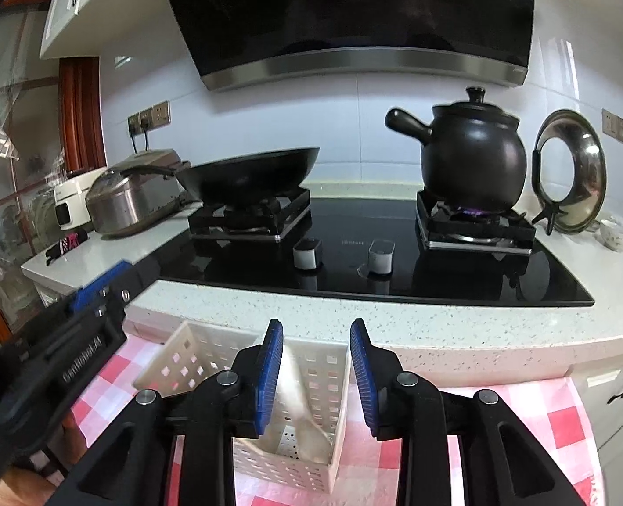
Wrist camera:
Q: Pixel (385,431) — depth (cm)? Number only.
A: 6.0
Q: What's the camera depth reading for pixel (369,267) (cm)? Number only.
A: 35.3
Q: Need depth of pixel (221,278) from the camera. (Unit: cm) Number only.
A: 38.5
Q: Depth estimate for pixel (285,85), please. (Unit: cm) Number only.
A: 69.6
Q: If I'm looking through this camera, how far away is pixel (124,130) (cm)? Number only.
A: 88.7
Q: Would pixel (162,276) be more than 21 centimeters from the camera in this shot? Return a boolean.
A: true
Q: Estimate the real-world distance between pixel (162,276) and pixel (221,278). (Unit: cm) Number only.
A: 11.8
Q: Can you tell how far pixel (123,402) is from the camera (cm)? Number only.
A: 27.6
